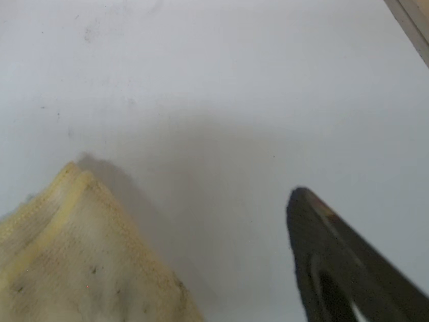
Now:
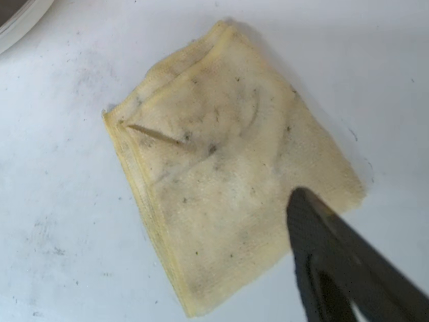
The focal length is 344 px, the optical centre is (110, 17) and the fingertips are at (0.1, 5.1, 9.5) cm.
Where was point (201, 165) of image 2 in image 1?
out of view
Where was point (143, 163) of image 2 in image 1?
out of view
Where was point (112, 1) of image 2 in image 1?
out of view
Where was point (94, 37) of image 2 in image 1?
out of view
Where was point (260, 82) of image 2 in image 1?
[127, 275]
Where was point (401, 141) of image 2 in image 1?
out of view
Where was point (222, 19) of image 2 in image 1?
[75, 158]
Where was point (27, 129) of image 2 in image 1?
out of view
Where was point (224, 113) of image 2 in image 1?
out of view
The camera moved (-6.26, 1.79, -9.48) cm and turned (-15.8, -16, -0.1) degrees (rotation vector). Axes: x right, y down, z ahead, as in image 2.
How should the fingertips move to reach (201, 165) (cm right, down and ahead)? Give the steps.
In image 1: out of view, so can't triangulate
Depth ≈ 26.3 cm
Right of the camera ≈ 6.9 cm
Down from the camera ≈ 10.6 cm
From the fingertips = (right, down, depth) - fingertips = (6.9, 10.6, 26.3) - (0.1, 5.1, 9.5) = (6.8, 5.5, 16.8) cm
Is that point where the fingertips would close? no
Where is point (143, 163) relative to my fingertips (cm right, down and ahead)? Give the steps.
In image 1: out of view, so can't triangulate
Depth ≈ 27.1 cm
Right of the camera ≈ 2.6 cm
Down from the camera ≈ 10.7 cm
From the fingertips = (right, down, depth) - fingertips = (2.6, 10.7, 27.1) - (0.1, 5.1, 9.5) = (2.5, 5.6, 17.6) cm
Is that point where the fingertips would close? no
